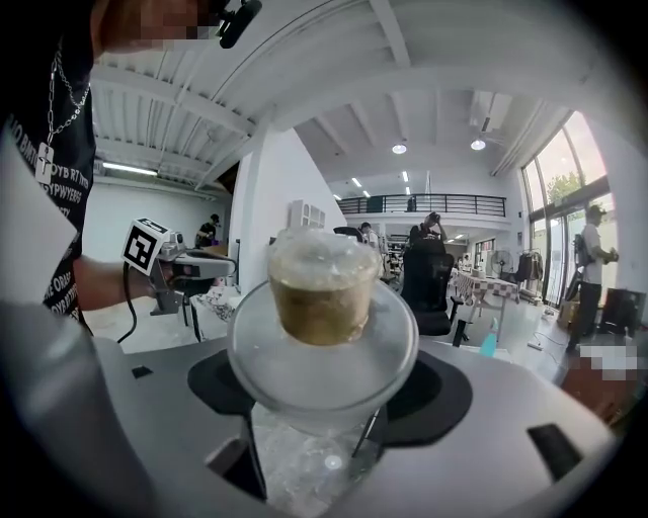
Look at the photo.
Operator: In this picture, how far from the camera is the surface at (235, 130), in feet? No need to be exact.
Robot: about 5ft
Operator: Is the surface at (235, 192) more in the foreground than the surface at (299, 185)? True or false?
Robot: true
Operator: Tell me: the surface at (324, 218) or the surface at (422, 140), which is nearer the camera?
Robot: the surface at (324, 218)
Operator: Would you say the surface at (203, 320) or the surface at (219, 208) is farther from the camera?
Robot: the surface at (219, 208)
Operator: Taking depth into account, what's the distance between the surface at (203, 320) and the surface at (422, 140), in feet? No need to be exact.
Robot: about 26ft
